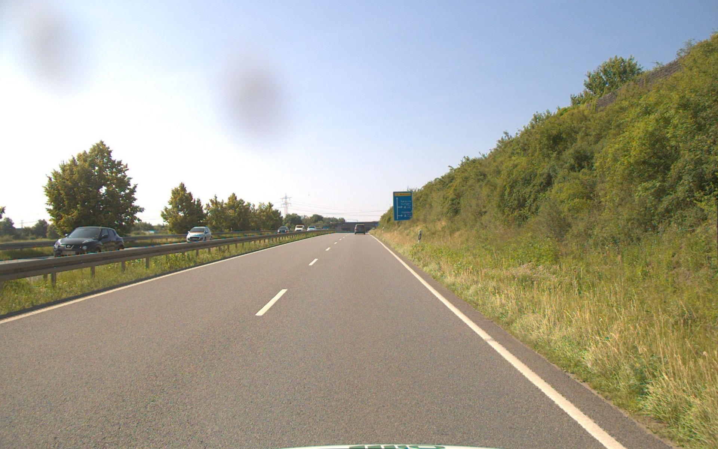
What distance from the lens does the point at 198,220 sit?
76.9m

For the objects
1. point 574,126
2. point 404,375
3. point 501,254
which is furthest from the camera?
point 574,126

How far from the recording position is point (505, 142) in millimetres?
35726

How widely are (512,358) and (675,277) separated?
605 cm

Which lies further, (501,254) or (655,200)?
(501,254)

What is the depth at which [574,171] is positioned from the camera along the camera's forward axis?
21.4m

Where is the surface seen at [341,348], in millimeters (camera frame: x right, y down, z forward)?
(-281, 1486, 7350)

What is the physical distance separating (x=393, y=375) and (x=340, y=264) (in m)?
16.0

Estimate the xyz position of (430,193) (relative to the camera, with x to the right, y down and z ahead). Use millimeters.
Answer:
(6751, -2687, 61502)

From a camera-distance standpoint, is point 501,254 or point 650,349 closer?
point 650,349

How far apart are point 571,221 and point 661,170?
3831 mm

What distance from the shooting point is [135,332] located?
8360 mm

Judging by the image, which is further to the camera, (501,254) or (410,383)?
(501,254)

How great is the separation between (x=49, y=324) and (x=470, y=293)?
7.79 metres

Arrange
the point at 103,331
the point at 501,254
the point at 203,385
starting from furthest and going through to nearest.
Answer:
1. the point at 501,254
2. the point at 103,331
3. the point at 203,385

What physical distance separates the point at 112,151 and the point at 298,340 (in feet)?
152

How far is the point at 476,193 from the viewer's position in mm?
38380

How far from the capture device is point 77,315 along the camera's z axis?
9.86 metres

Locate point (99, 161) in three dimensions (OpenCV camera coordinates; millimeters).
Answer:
(-21340, -4547, 48504)

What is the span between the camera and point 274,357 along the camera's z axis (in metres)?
6.90

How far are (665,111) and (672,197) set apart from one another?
6.40 feet

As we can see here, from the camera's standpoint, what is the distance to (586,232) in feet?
58.3

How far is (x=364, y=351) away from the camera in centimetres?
722
